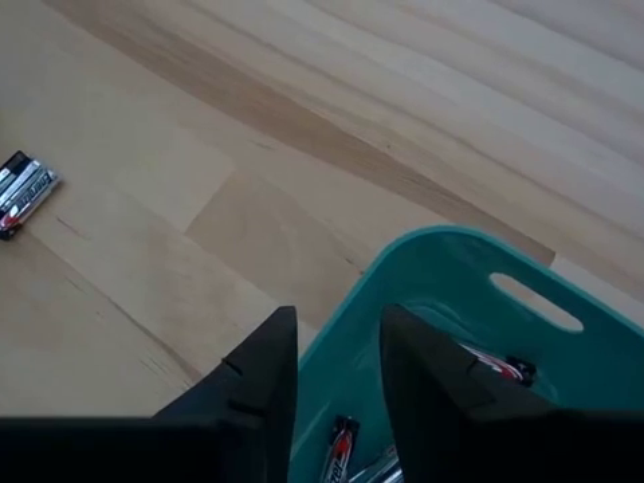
- Tell me if the point at (369, 360) is nearer to the camera than 0.1 meters. (yes/no)
= no
- If I'm looking through this camera, how far away is the point at (458, 203)? Give it in meters. Roughly is fine. Digits only.
= 0.22
- What's the distance from my viewpoint to the point at (573, 393)? Give it in meters. Roughly is fine. Digits only.
= 0.17
- Taking depth into account, what's the distance between the point at (193, 179) and the point at (75, 376)? Give it in meters. Roughly is fine. Digits only.
= 0.11
